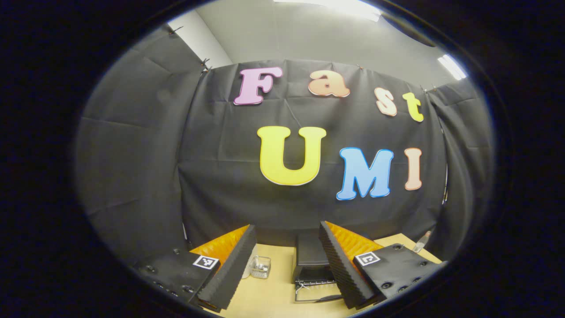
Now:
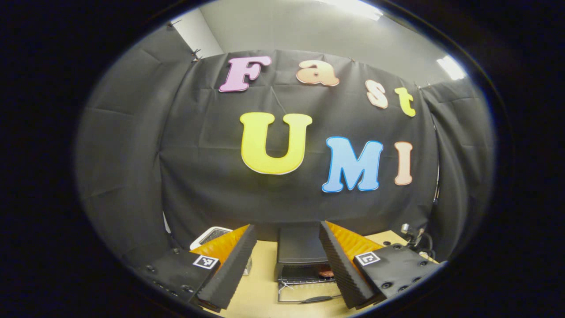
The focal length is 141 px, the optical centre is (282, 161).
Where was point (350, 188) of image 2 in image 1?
[363, 195]
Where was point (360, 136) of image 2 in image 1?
[372, 145]
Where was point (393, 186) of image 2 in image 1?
[403, 191]
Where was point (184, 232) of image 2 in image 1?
[201, 238]
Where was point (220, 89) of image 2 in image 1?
[235, 102]
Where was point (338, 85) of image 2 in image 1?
[349, 96]
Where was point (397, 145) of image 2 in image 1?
[407, 151]
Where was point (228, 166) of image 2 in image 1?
[248, 178]
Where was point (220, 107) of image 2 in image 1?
[236, 120]
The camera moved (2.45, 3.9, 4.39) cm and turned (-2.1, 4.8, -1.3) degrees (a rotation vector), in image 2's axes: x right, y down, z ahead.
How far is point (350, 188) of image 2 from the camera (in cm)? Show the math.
In image 1: (363, 195)
Lens distortion: too large to triangulate
Depth ≈ 67.6 cm
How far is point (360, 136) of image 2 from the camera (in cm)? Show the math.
In image 1: (372, 145)
Lens distortion: too large to triangulate
Depth ≈ 69.3 cm
